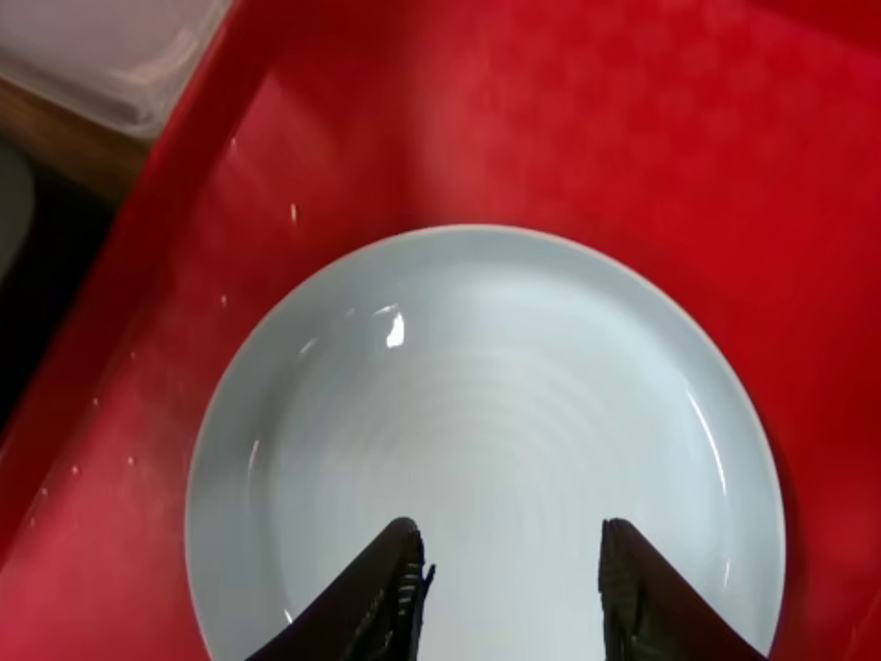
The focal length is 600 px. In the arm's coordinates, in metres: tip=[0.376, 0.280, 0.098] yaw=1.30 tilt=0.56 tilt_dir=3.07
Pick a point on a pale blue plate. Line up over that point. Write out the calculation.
Pale blue plate: at (478, 441)
Where the gripper would land: (550, 470)
Error right in the picture ≈ -0.024 m
Error up in the picture ≈ 0.009 m
Picture right, in the arm's axes = (cos(yaw), sin(yaw)) = (cos(1.30), sin(1.30)) = (0.267, 0.964)
Picture up, in the arm's axes = (-sin(yaw), cos(yaw)) = (-0.964, 0.267)
Move = error right * picture right + error up * picture up = -0.024 * (0.267, 0.964) + 0.009 * (-0.964, 0.267) = (-0.015, -0.021) m
Goal = tip + move = (0.376, 0.280) + (-0.015, -0.021) = (0.361, 0.259) m
Length of the move = sqrt((-0.015)^2 + (-0.021)^2) = 0.026 m
Lined up to begin with (within 0.02 m)? 0.026 >= 0.02, so no
